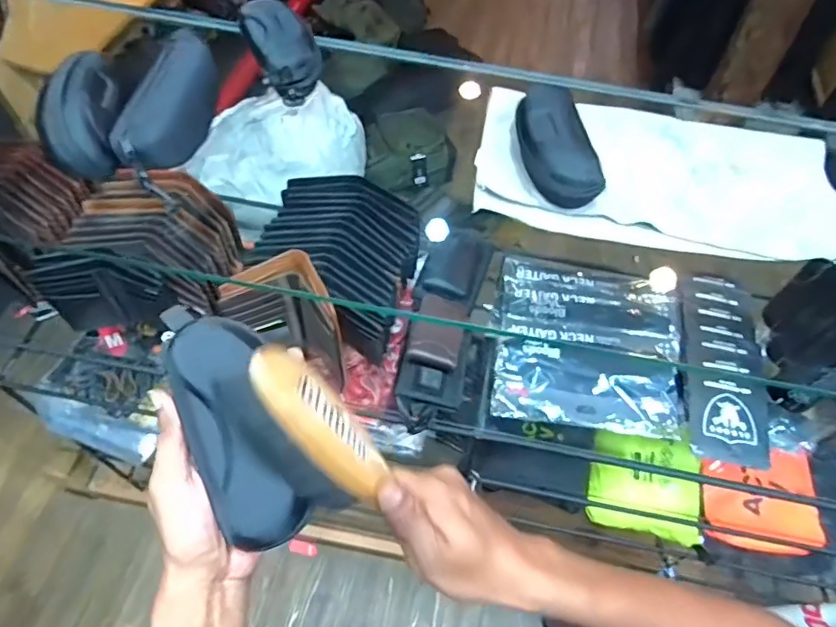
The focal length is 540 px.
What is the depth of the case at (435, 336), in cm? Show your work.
Edge pixels: (448, 299), (427, 366)
Real span parallel to the image plane ~ 10.0 cm
Span in pixels = sqrt((448 - 427)**2 + (366 - 299)**2) = 70 px
Distance from the camera = focal length * real span / span in pixels = 540 * 10.0 / 70 = 77.1 cm
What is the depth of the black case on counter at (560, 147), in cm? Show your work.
Edge pixels: (530, 88), (582, 208)
Real span parallel to the image plane ~ 13.4 cm
Span in pixels = sqrt((582 - 530)**2 + (208 - 88)**2) = 131 px
Distance from the camera = focal length * real span / span in pixels = 540 * 13.4 / 131 = 55.2 cm
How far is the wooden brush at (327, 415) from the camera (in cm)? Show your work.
Edge pixels: (257, 350), (377, 498)
Real span parallel to the image plane ~ 11.7 cm
Span in pixels = sqrt((377 - 257)**2 + (498 - 350)**2) = 191 px
Distance from the camera = focal length * real span / span in pixels = 540 * 11.7 / 191 = 33.1 cm
